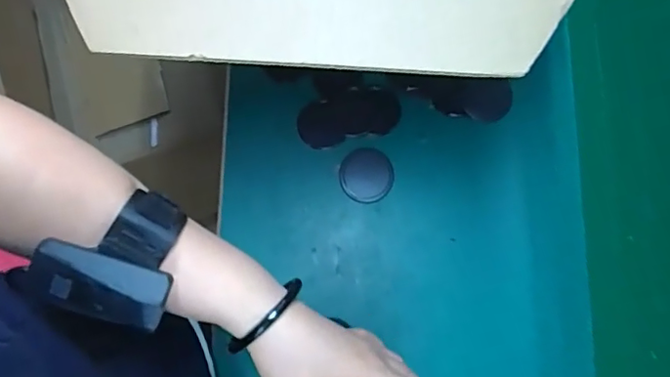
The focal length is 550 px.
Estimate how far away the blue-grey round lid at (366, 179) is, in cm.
53.7
